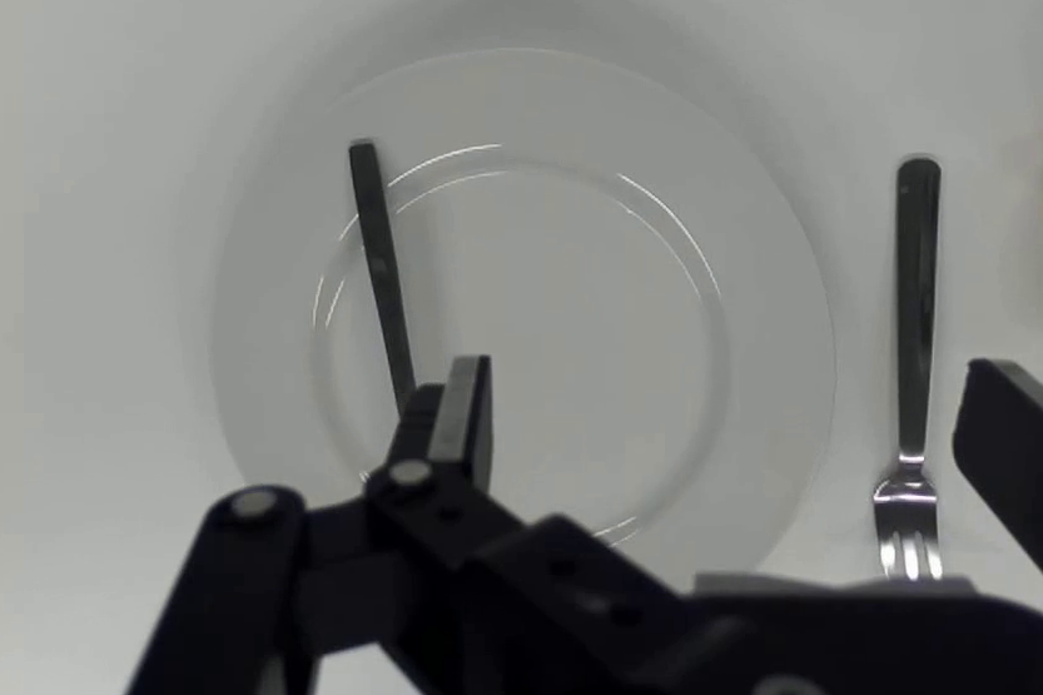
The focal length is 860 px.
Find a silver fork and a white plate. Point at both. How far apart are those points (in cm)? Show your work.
Silver fork: pixel (907, 497), depth ~ 35.4 cm
White plate: pixel (606, 259), depth ~ 34.9 cm
Offset across the image ~ 15.9 cm
Depth offset = 35.4 - 34.9 = 0.5 cm
Total distance = sqrt(offset across the image**2 + depth offset**2) = sqrt(15.9**2 + 0.5**2) = 15.9 cm
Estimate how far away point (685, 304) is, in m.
0.347
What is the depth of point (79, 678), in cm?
42.9
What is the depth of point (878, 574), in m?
0.363
